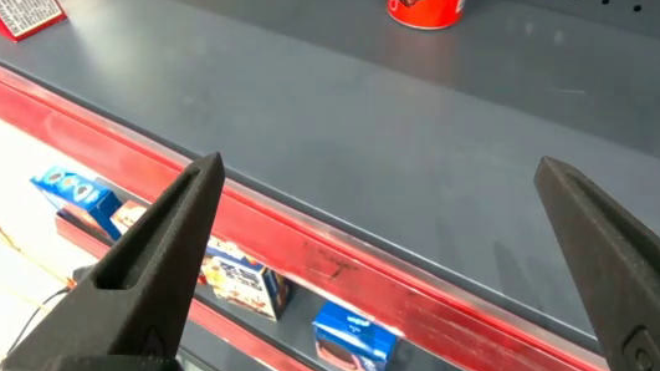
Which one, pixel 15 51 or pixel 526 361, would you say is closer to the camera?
pixel 526 361

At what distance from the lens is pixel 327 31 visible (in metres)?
0.35

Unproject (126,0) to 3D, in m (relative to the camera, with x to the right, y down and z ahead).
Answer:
(-0.187, -0.170, 0.382)

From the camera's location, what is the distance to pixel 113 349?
66mm

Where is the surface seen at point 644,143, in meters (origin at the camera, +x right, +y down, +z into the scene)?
(0.220, -0.029, 0.271)

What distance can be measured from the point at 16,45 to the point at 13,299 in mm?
1164

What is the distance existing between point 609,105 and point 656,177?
0.07 metres

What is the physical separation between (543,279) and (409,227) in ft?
0.25

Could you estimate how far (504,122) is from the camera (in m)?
0.29

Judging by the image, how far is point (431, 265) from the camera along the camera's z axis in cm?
22.0

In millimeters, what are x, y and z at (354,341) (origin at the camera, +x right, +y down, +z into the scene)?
(29, 178, 467)

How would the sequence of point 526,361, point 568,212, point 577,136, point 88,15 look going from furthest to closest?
point 88,15 → point 577,136 → point 526,361 → point 568,212

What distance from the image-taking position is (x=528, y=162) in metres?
0.26

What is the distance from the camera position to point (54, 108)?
0.989 ft

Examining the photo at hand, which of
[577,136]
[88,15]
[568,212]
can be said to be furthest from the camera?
[88,15]

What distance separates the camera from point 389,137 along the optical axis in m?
0.28

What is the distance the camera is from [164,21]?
1.187 ft

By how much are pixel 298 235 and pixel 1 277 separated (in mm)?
1396

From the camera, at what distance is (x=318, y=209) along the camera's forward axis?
243 mm

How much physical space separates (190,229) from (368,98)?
22.5 cm

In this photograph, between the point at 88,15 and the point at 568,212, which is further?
the point at 88,15

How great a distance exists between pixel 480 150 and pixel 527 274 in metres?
0.09

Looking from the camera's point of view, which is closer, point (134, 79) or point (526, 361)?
point (526, 361)
